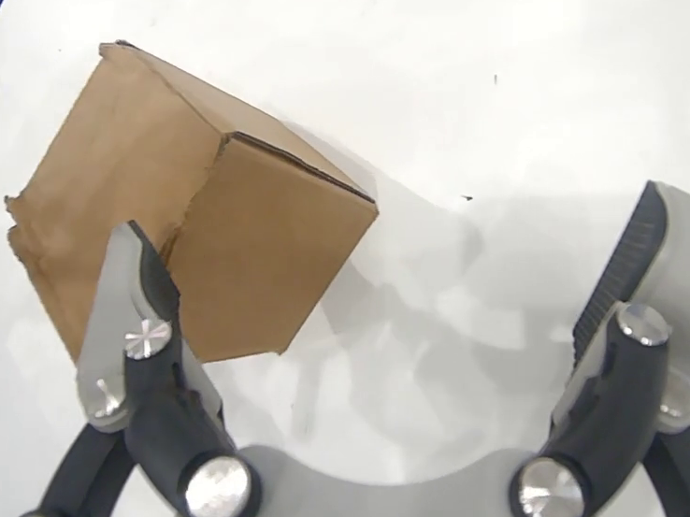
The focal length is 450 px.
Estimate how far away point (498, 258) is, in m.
0.158
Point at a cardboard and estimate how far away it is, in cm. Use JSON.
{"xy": [250, 216], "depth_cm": 13.4}
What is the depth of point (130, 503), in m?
0.206
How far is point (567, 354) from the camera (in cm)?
14.1
